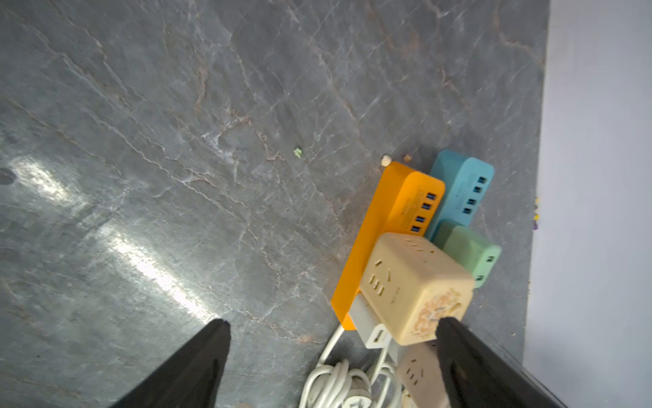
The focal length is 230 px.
Q: Cutting away the image from the bottom up, is the plug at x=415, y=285 gone before the small orange socket block at x=408, y=193? Answer in JSON.
A: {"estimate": "yes"}
Q: If the photo were rotated 90 degrees clockwise, which would be further left: the small orange socket block at x=408, y=193 or the plug? Answer in JSON.
A: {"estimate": "the plug"}
